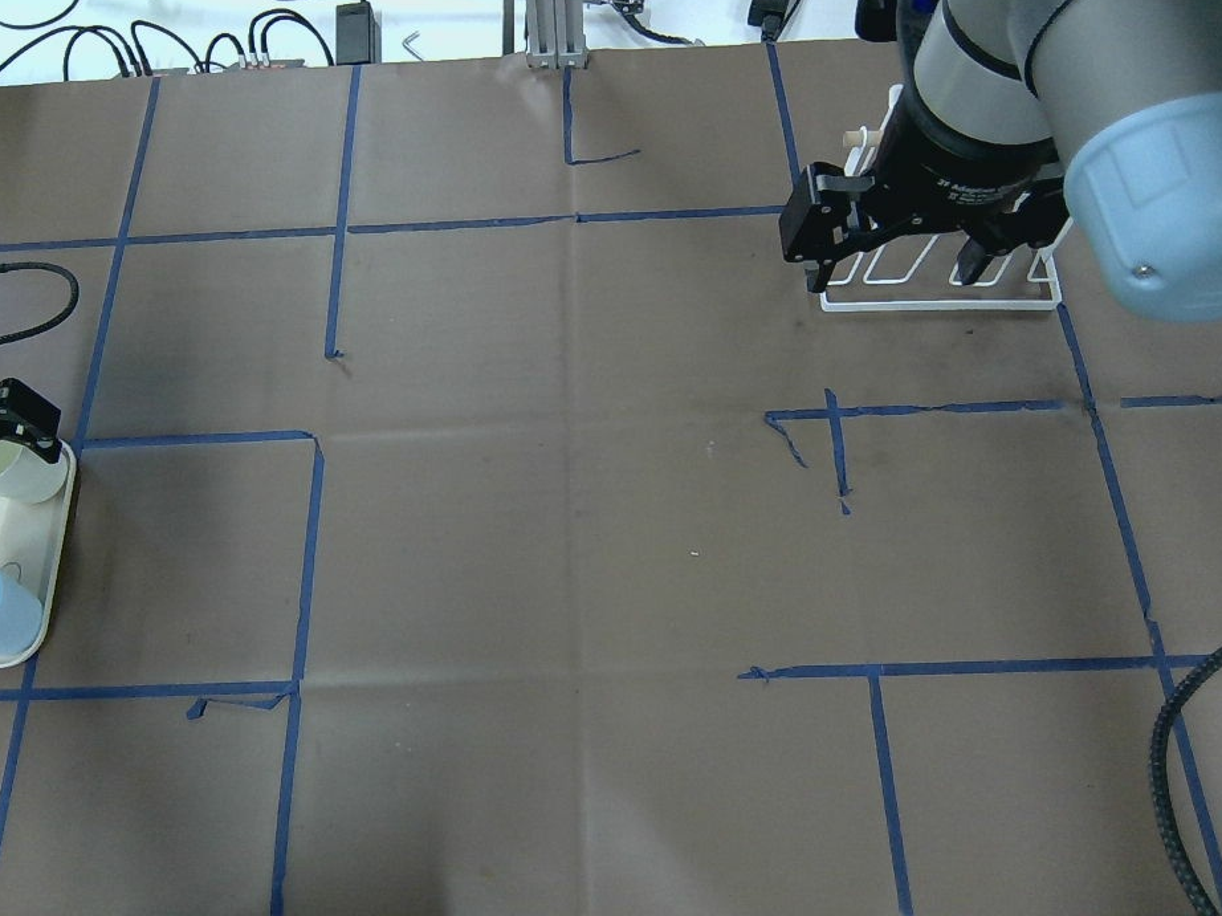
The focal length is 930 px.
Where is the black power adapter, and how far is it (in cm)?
(357, 25), 121.7 cm
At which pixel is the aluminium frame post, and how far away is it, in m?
(555, 39), 1.032 m
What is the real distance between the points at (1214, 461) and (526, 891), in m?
0.708
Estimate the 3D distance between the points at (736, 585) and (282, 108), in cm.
74.5
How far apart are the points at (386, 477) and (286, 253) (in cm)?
29.0
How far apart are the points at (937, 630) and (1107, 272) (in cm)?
55.9
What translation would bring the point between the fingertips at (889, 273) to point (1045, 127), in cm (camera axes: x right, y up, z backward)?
-0.1, 2.9, 18.4
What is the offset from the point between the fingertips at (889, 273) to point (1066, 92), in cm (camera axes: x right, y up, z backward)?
-4.5, 0.9, 28.0
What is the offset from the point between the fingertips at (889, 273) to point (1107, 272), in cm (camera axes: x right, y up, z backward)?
-3.5, -5.0, 28.5
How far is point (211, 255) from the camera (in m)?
0.990
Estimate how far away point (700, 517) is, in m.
0.840
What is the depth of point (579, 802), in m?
0.744
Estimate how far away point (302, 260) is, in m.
0.984
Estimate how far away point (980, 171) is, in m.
0.421
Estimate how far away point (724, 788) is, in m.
0.745
